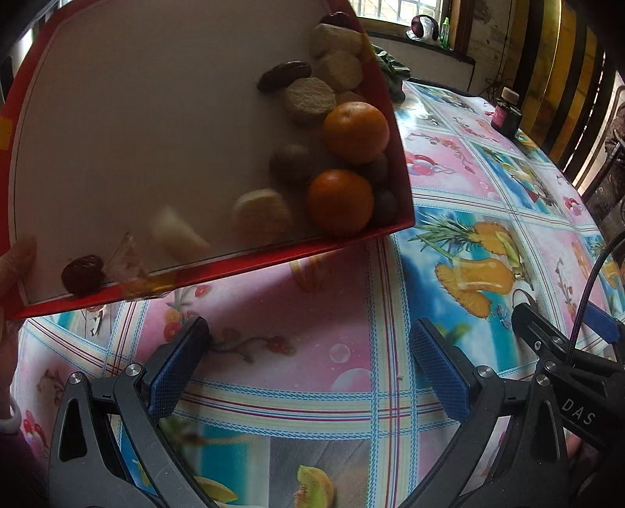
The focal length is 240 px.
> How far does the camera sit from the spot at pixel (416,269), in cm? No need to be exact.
13 centimetres.
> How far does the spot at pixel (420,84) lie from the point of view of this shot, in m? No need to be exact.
0.42 metres.
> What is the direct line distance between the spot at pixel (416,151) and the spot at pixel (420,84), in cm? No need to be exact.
40 centimetres.
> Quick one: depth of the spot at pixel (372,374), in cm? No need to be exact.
10 centimetres.
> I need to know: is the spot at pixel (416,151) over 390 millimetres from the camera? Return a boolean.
False
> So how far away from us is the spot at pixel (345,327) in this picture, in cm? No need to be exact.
11 centimetres.
